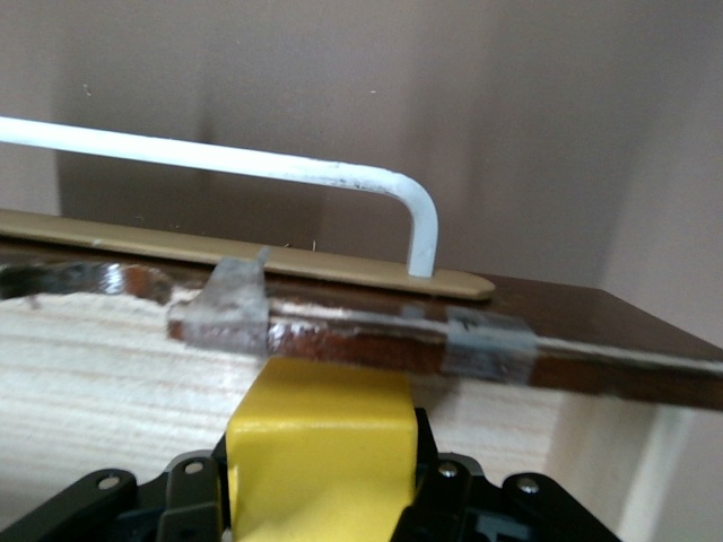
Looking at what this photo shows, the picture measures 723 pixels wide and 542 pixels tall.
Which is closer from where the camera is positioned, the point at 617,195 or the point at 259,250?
the point at 259,250

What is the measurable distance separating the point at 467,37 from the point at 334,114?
8.8 cm

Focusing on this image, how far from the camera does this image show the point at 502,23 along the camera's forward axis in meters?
0.25

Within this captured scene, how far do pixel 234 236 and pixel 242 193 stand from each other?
0.094 feet

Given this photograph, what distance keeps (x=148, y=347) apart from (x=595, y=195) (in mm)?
263

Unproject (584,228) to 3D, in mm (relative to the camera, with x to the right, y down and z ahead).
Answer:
(139, -28, 275)

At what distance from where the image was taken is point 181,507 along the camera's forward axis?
99mm

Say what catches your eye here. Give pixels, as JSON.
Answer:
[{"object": "white handle", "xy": [282, 169]}]

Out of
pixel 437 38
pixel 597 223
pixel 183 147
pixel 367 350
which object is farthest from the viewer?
pixel 597 223

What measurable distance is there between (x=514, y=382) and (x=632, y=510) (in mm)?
79

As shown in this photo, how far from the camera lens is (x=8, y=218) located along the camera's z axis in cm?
13.3

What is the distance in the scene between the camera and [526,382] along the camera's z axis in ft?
0.34

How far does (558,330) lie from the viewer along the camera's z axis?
0.11 meters

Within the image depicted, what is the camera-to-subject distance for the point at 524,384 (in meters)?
0.11

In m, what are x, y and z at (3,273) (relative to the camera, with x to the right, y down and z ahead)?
(-0.094, 0.000, 0.113)

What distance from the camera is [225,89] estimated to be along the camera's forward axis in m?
0.26

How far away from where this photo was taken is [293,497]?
121 mm

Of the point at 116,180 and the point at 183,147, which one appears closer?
the point at 183,147
